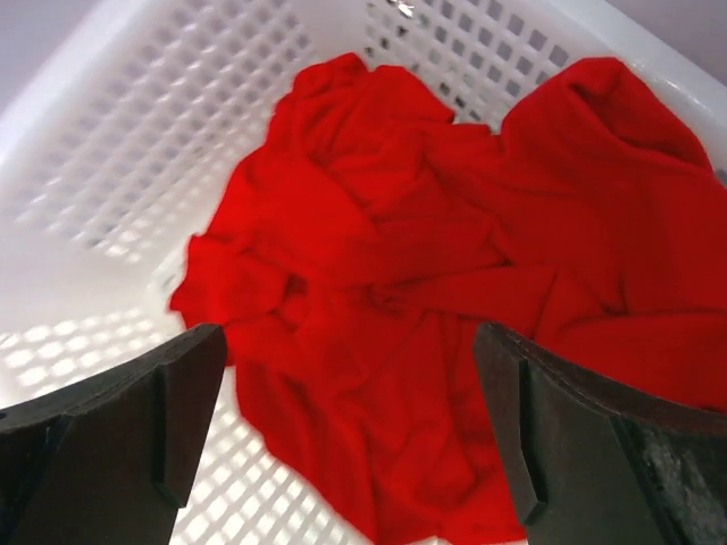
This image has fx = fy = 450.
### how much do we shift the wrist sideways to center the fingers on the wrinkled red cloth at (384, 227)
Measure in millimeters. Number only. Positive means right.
16

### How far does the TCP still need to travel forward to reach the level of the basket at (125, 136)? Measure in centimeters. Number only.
11.3

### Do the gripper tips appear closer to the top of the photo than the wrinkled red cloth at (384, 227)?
no

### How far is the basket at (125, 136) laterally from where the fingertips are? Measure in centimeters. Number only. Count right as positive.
-11.3

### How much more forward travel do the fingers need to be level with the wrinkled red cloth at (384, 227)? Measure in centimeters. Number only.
8.9

